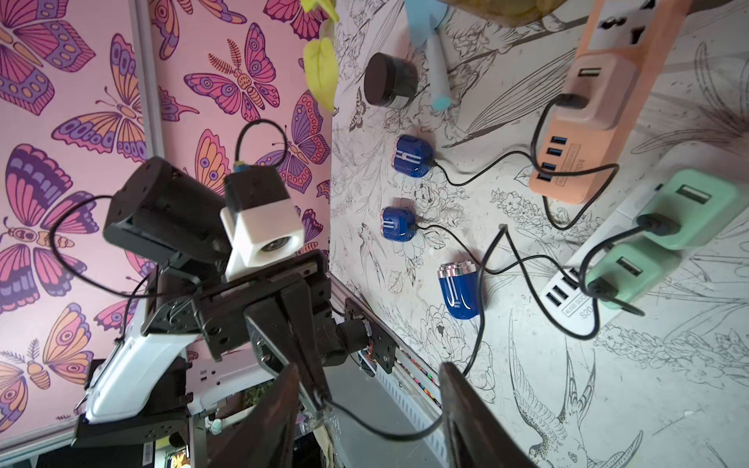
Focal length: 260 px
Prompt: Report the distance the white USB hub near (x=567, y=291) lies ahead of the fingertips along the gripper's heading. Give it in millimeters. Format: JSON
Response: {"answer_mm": 127}

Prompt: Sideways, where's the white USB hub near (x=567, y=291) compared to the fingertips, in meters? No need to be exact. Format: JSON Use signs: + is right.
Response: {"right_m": 0.18}

